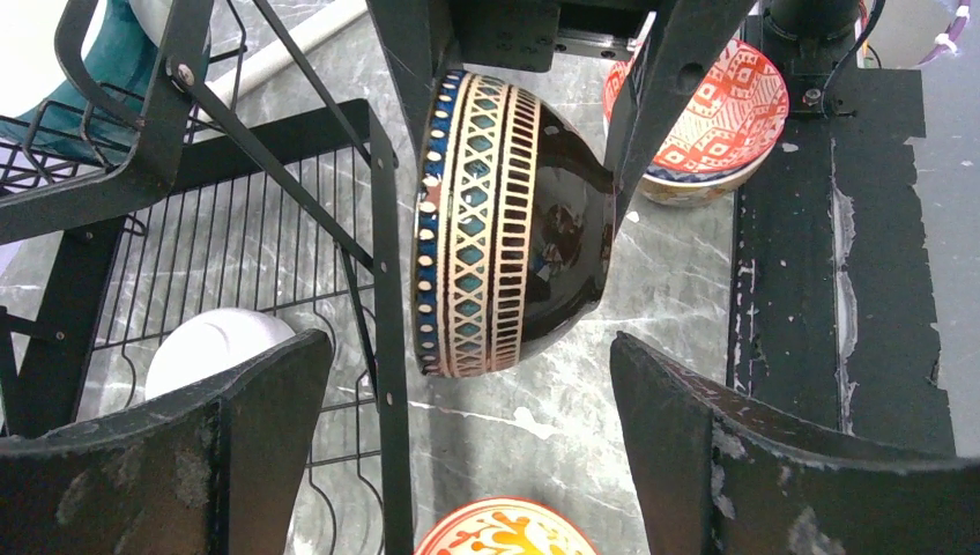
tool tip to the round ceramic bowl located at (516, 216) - 0.039 m
